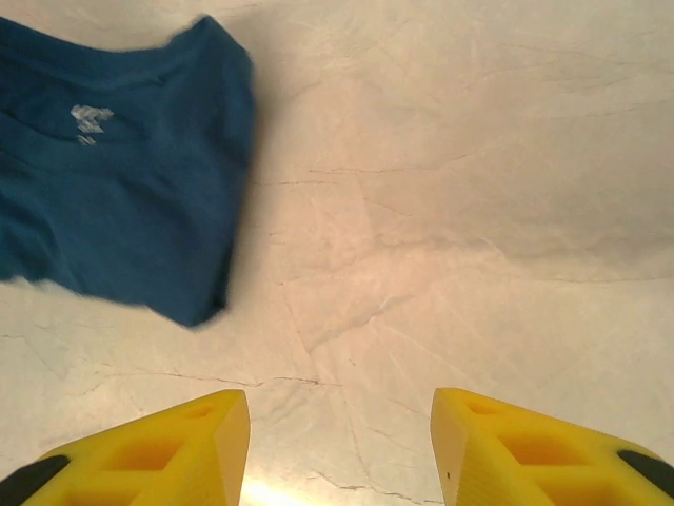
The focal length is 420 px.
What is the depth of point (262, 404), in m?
0.232
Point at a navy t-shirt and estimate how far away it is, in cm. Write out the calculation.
Pixel: (124, 147)
Opposite edges: (126, 52), (126, 303)
Span in pixels = 303 - 52 = 251 px
Real span ≈ 15.4 cm
Depth = focal length × real span / span in pixels = 420 × 15.4 / 251 = 25.8 cm
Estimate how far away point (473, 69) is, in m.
0.212
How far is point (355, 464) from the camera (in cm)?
20.6
